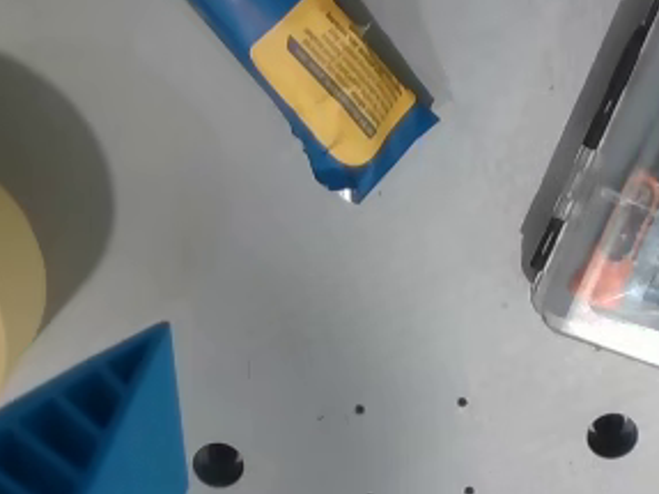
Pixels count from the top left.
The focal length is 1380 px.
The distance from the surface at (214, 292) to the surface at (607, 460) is 0.151 metres.
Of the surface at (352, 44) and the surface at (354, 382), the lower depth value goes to the surface at (352, 44).
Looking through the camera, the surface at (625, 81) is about 0.428 metres away.
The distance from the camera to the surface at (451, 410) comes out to 0.483 metres.
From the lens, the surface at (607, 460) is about 0.486 metres away.
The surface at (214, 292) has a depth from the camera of 0.473 metres.
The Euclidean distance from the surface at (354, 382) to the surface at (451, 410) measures 0.035 metres.
